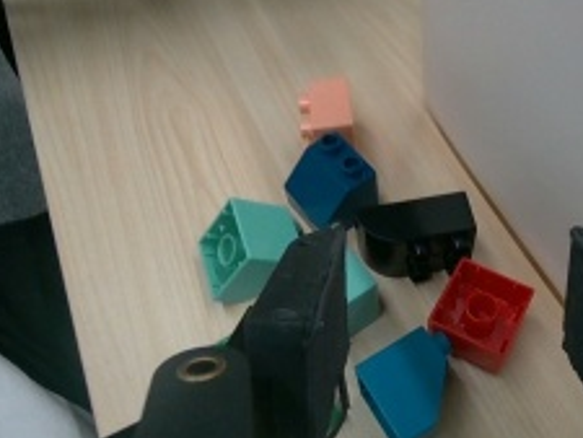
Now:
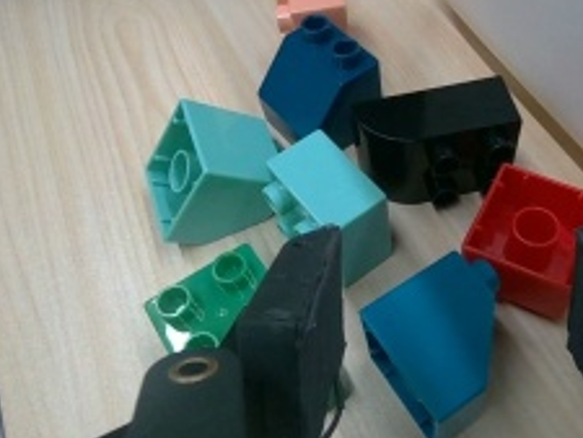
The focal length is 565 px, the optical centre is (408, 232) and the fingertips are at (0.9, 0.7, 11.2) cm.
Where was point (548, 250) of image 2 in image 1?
[489, 324]
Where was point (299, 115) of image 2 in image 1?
[314, 206]
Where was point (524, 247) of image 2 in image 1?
[472, 322]
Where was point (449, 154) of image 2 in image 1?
[423, 250]
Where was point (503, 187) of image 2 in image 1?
[461, 277]
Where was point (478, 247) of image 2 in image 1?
[439, 321]
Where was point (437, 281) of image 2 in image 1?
[409, 347]
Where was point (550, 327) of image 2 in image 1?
[491, 377]
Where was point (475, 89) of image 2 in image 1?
[446, 201]
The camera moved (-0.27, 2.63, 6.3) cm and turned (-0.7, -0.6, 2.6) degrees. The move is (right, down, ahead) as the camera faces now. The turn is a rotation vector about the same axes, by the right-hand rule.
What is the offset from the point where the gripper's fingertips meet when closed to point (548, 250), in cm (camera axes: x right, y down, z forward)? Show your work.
Same point in image 1: (489, 324)
Lens distortion: small
Without the rotation = (489, 324) rotated by (0.7, 0.6, -2.6) degrees = (499, 313)
Shift in y = 313 - 250 = 63 px
Pixels from centre = 313 - 232 = 81 px
Depth = (focal length * move down - pixels from centre * move ahead) / shift = (565 * 2.63 - 81 * 6.3) / 63 = (1485.95 - 510.3) / 63 = 975.65 / 63 = 15.5 cm
Right of the camera = (x - centre x) * depth / focal length = (548 - 408) * 15.5 / 565 = 3.8 cm
Down from the camera = (y - centre y) * depth / focal length = (250 - 232) * 15.5 / 565 = 0.5 cm
Offset = (right, down, depth) - fingertips = (3.8, 0.5, 15.5) - (0.9, 0.7, 11.2) = (2.9, -0.2, 4.3) cm
Between the fingers? no
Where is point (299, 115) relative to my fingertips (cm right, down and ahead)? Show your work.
Same point in image 1: (314, 206)
Lens distortion: small
Without the rotation = (314, 206) rotated by (0.7, 0.6, -2.6) degrees = (319, 203)
Shift in y = 203 - 115 = 88 px
Pixels from centre = 203 - 232 = -29 px
Depth = (focal length * move down - pixels from centre * move ahead) / shift = (565 * 2.63 - (-29) * 6.3) / 88 = (1485.95 - (-182.7)) / 88 = 1668.65 / 88 = 19.0 cm
Right of the camera = (x - centre x) * depth / focal length = (299 - 408) * 19.0 / 565 = -3.7 cm
Down from the camera = (y - centre y) * depth / focal length = (115 - 232) * 19.0 / 565 = -3.9 cm
Offset = (right, down, depth) - fingertips = (-3.7, -3.9, 19.0) - (0.9, 0.7, 11.2) = (-4.6, -4.6, 7.8) cm
Between the fingers? no
